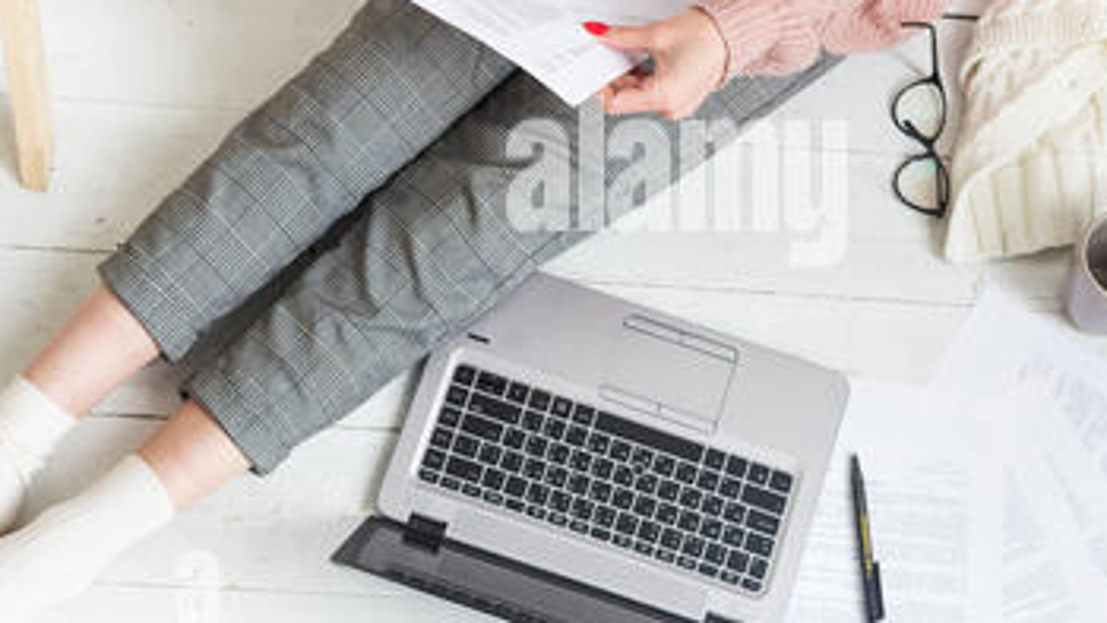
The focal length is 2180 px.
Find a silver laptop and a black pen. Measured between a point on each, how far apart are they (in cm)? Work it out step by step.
Silver laptop: pixel (608, 479), depth: about 184.3 cm
Black pen: pixel (865, 548), depth: about 186.6 cm
Gap in the image plane: about 22.8 cm
Depth gap = 186.6 - 184.3 = 2.3 cm
Total distance = sqrt(gap in the image plane^2 + depth gap^2) = sqrt(22.8^2 + 2.3^2) = 22.9 cm
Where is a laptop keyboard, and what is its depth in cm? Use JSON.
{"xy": [608, 479], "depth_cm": 184.3}
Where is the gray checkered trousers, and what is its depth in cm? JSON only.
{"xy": [377, 207], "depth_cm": 184.0}
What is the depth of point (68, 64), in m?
1.954
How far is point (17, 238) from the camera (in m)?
1.896
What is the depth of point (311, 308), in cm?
178.8
